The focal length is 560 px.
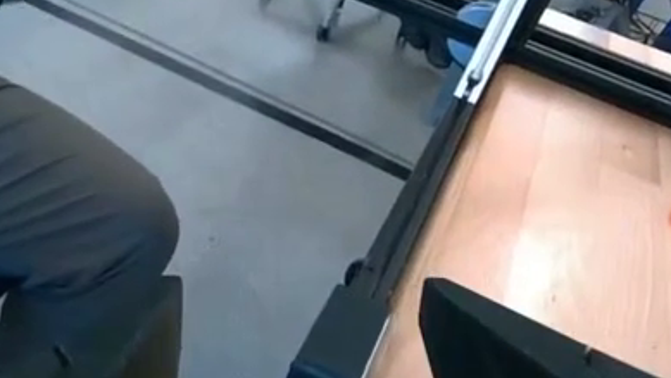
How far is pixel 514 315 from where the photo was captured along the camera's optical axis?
0.091 meters

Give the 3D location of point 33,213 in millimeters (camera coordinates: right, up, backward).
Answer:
(-314, -25, -545)

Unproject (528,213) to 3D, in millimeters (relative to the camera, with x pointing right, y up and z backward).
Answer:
(128, -17, -399)

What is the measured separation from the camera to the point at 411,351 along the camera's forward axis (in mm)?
286

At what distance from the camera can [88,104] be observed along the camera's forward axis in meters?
1.613

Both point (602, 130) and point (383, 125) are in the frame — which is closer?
point (602, 130)

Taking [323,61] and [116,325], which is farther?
[323,61]

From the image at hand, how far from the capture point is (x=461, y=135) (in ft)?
1.467

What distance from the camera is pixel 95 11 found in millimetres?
2013

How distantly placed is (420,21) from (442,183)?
0.248m

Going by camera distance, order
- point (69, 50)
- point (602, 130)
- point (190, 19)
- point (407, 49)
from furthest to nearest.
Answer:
point (407, 49)
point (190, 19)
point (69, 50)
point (602, 130)

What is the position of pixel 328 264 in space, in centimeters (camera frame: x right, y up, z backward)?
(-2.2, -19.3, -143.2)

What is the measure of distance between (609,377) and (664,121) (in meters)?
0.549

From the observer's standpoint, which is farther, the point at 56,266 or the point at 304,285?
the point at 304,285

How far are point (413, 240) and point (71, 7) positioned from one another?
2.068 m

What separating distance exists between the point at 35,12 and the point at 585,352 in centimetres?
222.5

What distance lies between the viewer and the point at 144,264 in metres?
0.616

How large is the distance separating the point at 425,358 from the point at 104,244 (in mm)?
417

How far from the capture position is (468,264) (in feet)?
1.132

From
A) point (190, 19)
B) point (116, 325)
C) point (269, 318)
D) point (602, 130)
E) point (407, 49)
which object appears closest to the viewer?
point (116, 325)

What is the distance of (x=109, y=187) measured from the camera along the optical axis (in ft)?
1.932

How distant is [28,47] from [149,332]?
199.3 centimetres

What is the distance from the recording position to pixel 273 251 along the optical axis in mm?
1410
